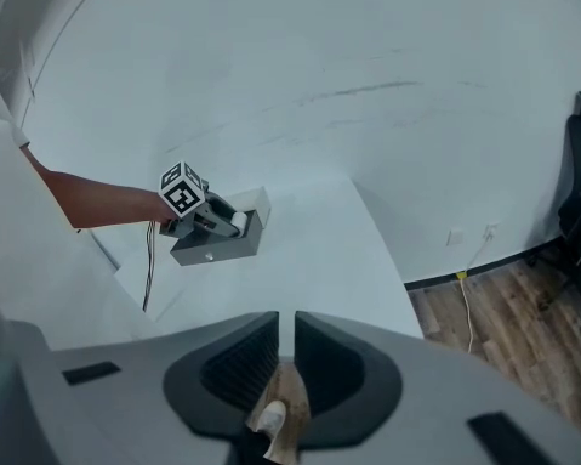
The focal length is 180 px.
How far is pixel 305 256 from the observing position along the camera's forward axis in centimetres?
37.1

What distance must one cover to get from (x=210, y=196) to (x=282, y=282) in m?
0.263

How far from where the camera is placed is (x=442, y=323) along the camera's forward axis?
0.719 meters

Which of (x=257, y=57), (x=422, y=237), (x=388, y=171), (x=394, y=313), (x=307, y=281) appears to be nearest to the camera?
(x=394, y=313)

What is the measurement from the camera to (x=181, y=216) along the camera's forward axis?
0.325m

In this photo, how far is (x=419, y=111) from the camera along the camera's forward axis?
47.8 centimetres

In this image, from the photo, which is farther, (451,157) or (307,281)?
(451,157)

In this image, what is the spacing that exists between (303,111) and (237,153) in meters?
0.284

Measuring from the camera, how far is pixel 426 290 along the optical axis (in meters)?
0.887

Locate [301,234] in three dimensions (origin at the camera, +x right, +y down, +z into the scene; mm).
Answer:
(26, 6, 435)

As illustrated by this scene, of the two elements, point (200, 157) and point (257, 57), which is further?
point (200, 157)

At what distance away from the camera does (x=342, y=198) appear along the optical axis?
1.759ft

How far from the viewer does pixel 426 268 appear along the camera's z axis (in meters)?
0.862

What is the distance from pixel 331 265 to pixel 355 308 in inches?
3.95

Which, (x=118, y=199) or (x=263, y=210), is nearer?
(x=118, y=199)

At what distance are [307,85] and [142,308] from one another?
0.773m

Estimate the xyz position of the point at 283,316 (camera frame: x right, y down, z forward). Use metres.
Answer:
(-0.011, 0.129, 0.271)

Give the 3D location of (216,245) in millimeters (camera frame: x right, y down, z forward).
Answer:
(-170, 32, 405)

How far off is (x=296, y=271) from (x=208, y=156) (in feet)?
1.894

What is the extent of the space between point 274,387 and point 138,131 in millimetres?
1280

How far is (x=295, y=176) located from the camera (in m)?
0.672

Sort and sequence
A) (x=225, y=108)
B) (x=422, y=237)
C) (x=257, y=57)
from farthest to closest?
(x=422, y=237)
(x=225, y=108)
(x=257, y=57)

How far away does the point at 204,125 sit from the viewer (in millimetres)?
574
